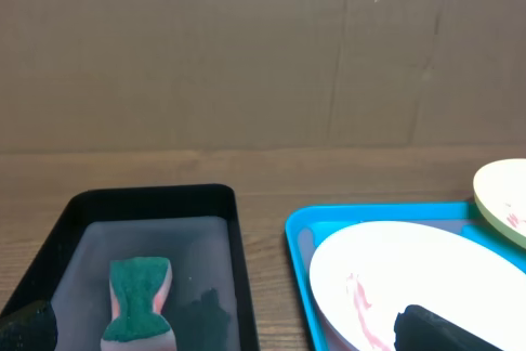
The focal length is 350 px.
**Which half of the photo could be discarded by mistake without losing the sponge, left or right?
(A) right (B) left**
A

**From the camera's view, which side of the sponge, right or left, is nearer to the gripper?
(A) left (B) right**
B

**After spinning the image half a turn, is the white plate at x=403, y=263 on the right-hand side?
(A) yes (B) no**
B

